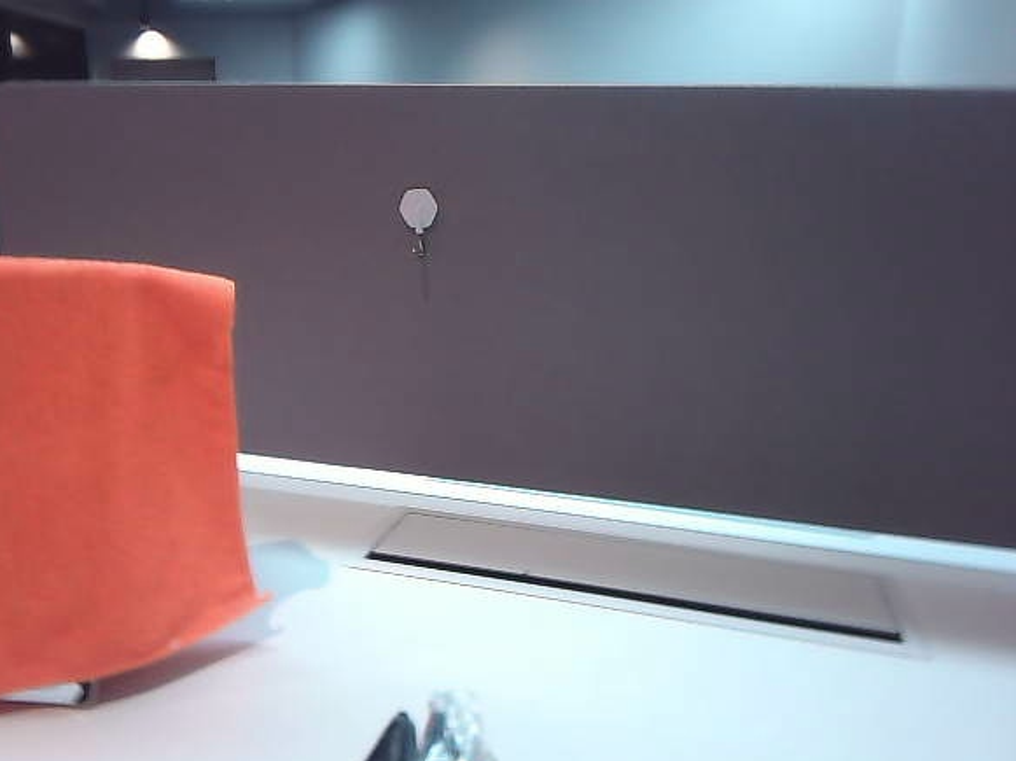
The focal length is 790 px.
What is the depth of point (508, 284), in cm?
63.3
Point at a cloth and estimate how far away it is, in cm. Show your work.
Pixel: (77, 474)
Opposite edges: (105, 263), (105, 677)
Apparent size = 677 - 263 = 414 px
Actual size ≈ 21.8 cm
Depth = focal length × actual size / apparent size = 790 × 21.8 / 414 = 41.6 cm
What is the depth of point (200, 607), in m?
0.453
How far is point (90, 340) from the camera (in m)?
0.423
